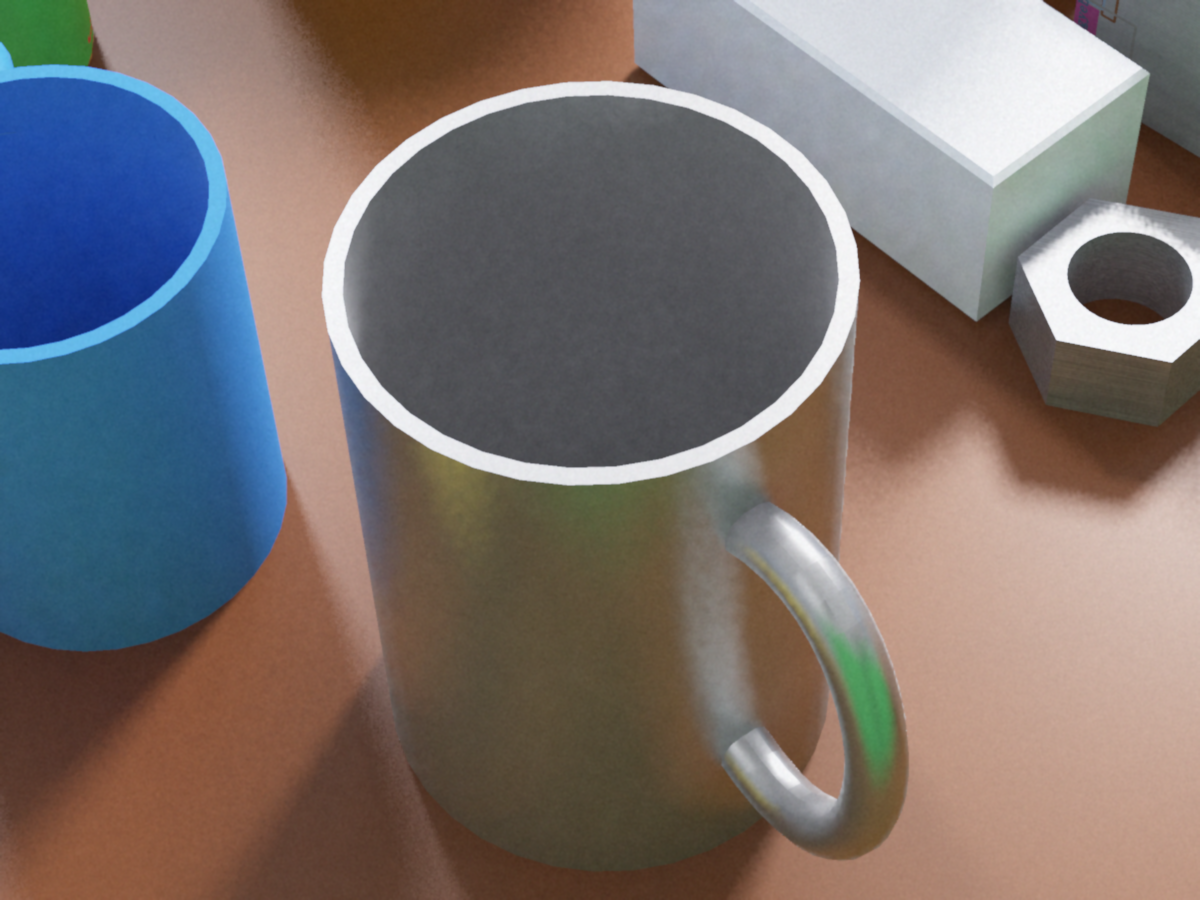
Measured from the camera, the nut @ (1099, 349) is 51.5 centimeters away.
Measured from the camera, the surface at (426, 189) is 43.1 centimeters away.
Measured from the camera, the surface at (574, 672) is 42.1 centimeters away.
Measured from the camera, the surface at (1051, 33) is 53.7 centimeters away.
Measured from the camera, the mug @ (632, 586) is 40.2 centimeters away.
Measured from the camera, the surface at (587, 418) is 49.6 centimeters away.
The surface at (188, 100) has a depth from the camera of 59.2 centimeters.
